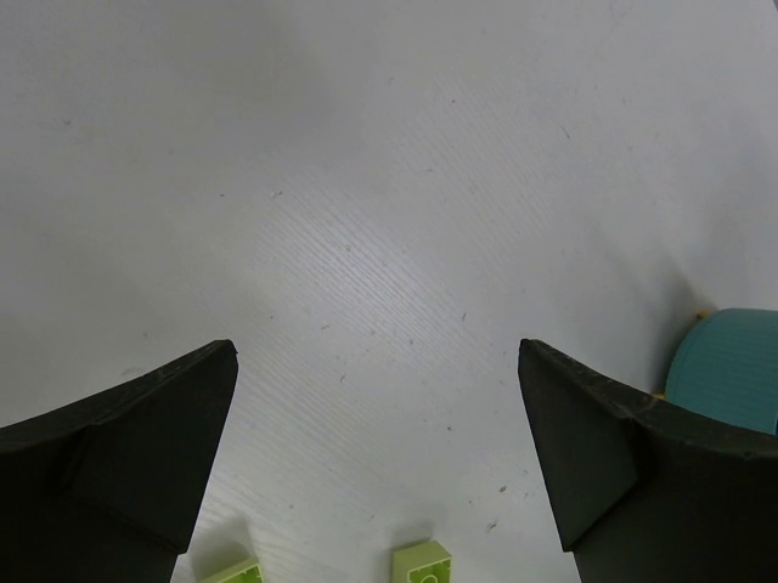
Q: I need to center on the large lime green brick at x=422, y=564. Shift left or right?
(A) right
(B) left
A: A
